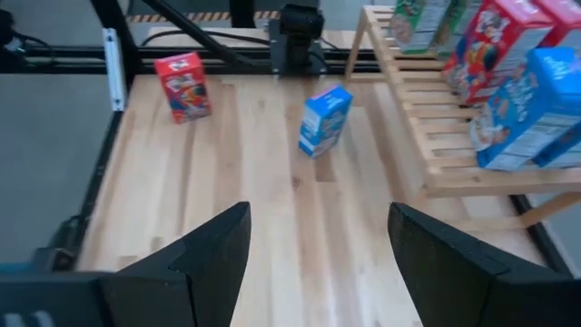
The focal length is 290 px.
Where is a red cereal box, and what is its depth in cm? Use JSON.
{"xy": [178, 68], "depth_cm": 49.8}
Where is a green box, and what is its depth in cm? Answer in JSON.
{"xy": [416, 19], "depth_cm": 44.0}
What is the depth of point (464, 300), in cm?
6.6
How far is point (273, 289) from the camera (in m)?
0.428
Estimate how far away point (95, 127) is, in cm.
160.1
